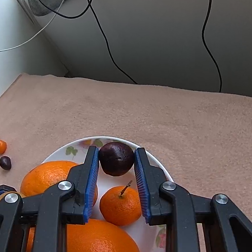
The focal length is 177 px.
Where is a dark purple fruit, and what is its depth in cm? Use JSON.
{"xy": [116, 158], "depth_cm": 10.8}
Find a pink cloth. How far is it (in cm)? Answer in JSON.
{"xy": [199, 127], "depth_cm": 17.4}
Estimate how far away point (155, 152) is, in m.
0.179
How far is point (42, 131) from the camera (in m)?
0.278
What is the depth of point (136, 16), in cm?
29.9
